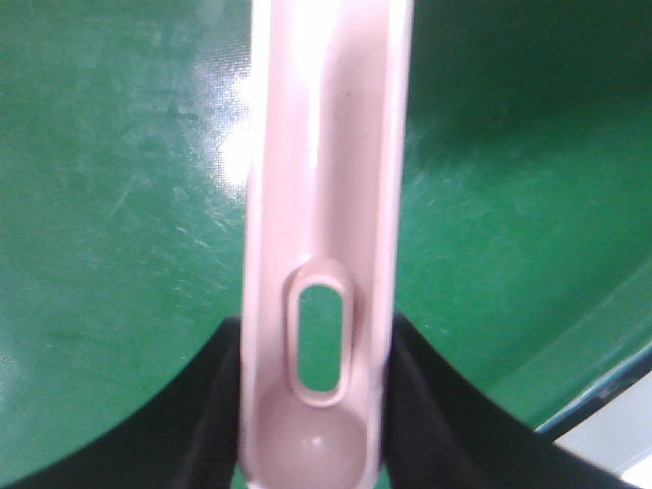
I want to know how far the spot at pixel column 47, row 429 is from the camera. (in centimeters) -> 32.0
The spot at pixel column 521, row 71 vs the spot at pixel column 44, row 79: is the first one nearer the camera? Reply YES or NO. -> YES.
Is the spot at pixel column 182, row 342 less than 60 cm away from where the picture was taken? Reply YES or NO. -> YES.
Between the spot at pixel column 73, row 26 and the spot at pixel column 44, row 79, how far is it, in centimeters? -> 2.8
